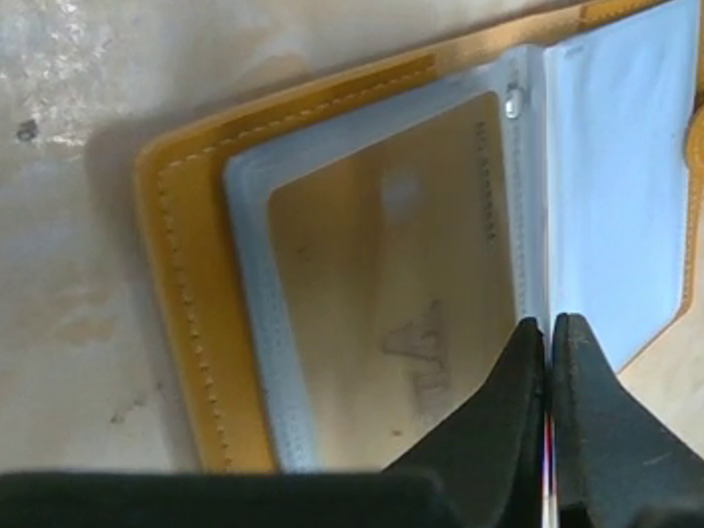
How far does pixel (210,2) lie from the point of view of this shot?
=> The depth is 12.9cm.
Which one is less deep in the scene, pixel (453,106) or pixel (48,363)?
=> Closer: pixel (48,363)
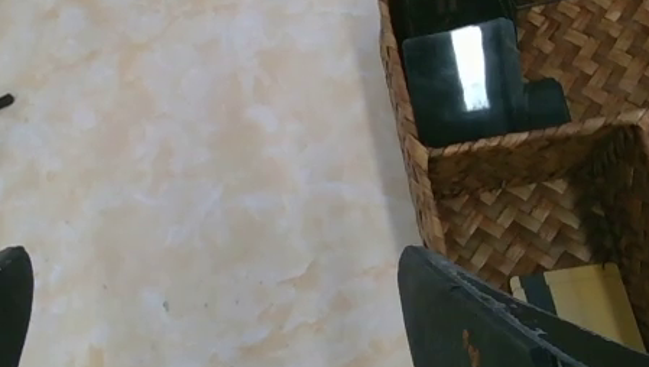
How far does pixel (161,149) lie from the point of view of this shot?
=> The depth is 40.8cm.
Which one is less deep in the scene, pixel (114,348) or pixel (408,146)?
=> Closer: pixel (408,146)
